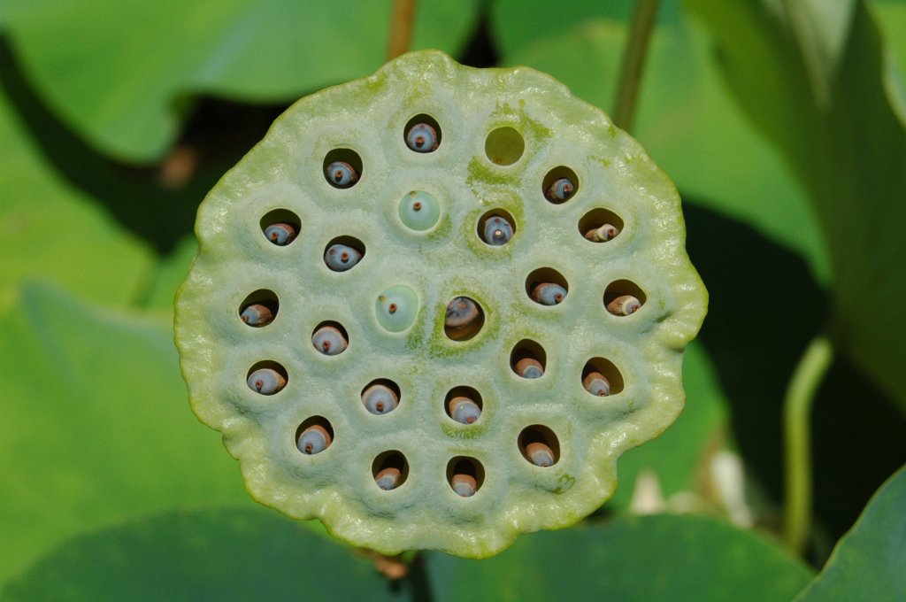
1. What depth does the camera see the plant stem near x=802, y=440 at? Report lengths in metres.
0.416 m
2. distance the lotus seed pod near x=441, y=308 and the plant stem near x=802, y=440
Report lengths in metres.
0.168 m
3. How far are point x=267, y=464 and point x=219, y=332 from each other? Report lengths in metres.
0.030 m
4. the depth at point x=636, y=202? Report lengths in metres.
0.290 m
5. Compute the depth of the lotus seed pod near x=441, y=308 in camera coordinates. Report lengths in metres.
0.292 m
